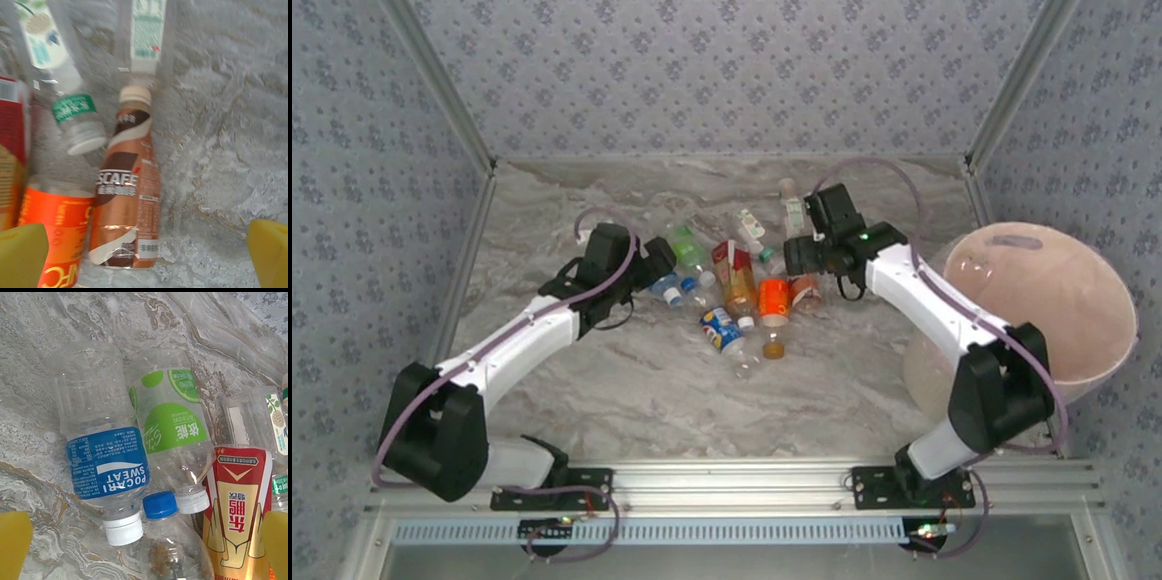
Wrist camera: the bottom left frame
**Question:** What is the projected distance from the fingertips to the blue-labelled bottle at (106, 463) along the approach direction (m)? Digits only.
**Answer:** 0.075

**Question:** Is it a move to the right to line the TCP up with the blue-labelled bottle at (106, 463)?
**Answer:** no

